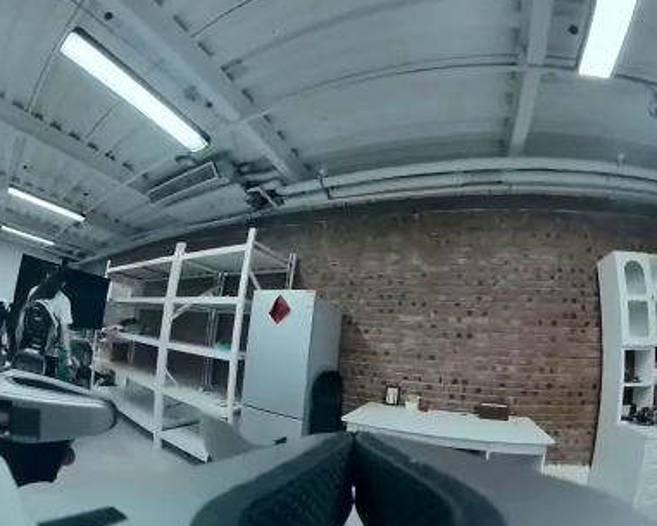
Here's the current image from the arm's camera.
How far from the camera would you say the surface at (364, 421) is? approximately 131 cm
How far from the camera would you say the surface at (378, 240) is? approximately 225 cm
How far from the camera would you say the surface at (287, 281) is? approximately 240 cm
